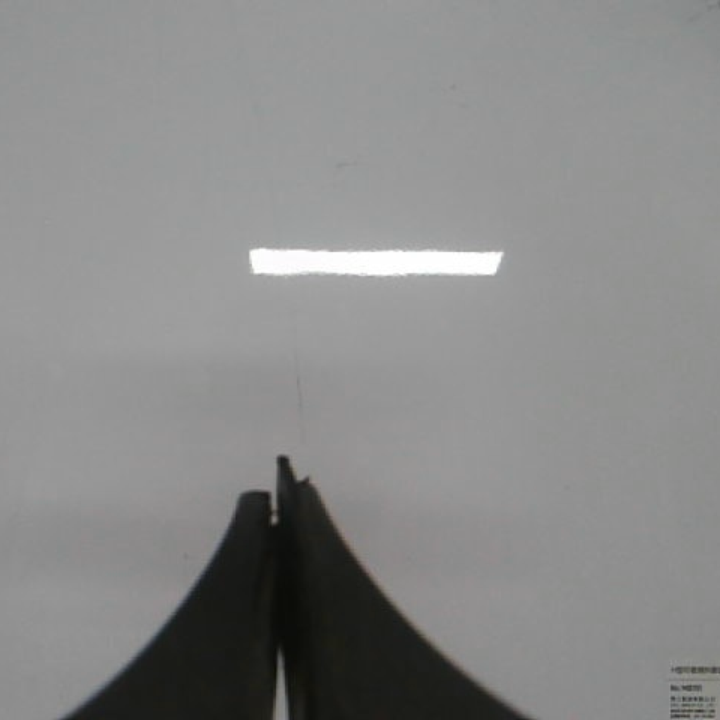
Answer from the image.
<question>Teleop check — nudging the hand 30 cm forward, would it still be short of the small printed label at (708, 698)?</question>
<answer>No</answer>
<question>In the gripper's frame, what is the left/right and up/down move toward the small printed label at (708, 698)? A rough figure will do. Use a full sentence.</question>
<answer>In the gripper's own frame, pointing the fingers straight at the small printed label at (708, 698) calls for a shift of 17 cm to the right and 16 cm down.</answer>
